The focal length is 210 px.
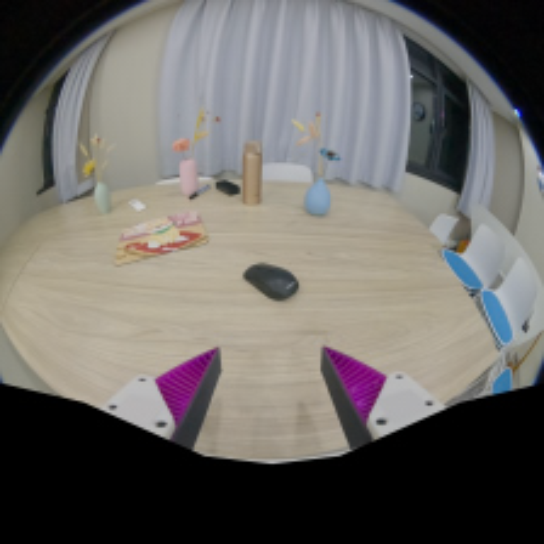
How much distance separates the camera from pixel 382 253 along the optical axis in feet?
1.745

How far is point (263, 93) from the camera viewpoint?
0.933 metres

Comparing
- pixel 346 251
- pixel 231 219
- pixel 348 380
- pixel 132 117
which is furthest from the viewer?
pixel 132 117

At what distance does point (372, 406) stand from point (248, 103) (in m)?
1.320

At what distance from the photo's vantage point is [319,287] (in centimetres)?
41.1

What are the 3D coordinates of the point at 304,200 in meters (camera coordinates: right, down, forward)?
(0.103, -0.224, 0.643)

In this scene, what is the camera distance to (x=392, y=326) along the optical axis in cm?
34.2

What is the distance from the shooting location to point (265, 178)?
3.986 ft

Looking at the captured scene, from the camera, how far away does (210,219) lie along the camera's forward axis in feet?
1.956

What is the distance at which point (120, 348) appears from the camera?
0.854ft

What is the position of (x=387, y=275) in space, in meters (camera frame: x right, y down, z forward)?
(0.276, 0.011, 0.459)

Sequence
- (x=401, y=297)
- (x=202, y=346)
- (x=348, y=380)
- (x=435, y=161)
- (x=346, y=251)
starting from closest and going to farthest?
(x=348, y=380)
(x=202, y=346)
(x=401, y=297)
(x=346, y=251)
(x=435, y=161)

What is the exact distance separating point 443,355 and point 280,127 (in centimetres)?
136.6

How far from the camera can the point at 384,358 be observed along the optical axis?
292 millimetres

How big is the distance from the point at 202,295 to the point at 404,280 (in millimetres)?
459

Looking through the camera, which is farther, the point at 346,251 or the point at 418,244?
the point at 418,244

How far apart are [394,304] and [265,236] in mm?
350

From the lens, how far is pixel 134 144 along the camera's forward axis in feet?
3.373

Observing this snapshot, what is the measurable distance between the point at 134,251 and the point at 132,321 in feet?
0.744

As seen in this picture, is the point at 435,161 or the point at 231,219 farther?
the point at 435,161

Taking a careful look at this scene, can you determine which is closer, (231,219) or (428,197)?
(231,219)

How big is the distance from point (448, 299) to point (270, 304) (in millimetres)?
463

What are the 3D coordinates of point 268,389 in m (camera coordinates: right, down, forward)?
(-0.005, 0.157, 0.251)
